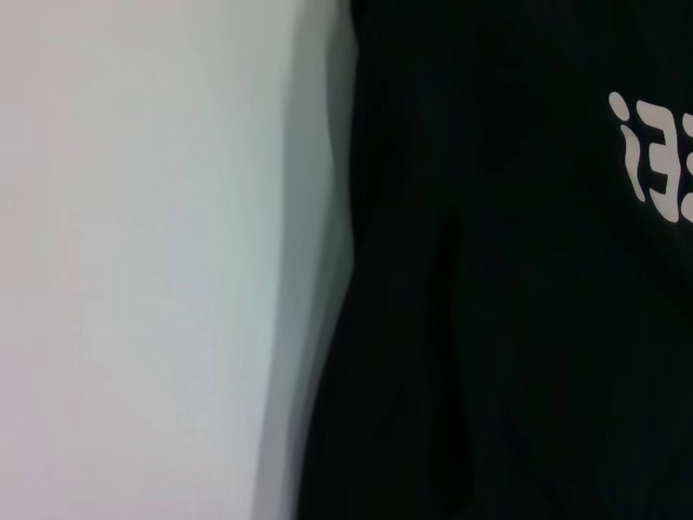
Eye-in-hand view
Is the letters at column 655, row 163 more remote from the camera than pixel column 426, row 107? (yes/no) Yes
